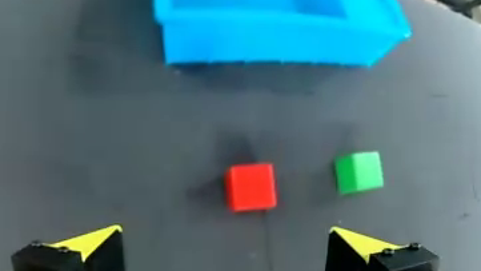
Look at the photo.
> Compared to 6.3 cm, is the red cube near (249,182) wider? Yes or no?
No.
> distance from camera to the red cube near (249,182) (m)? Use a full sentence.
Measured from the camera, the red cube near (249,182) is 0.19 m away.
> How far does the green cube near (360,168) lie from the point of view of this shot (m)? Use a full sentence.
Measured from the camera, the green cube near (360,168) is 0.21 m away.
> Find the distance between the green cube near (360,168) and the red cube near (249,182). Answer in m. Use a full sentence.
The actual distance between the green cube near (360,168) and the red cube near (249,182) is close to 0.09 m.
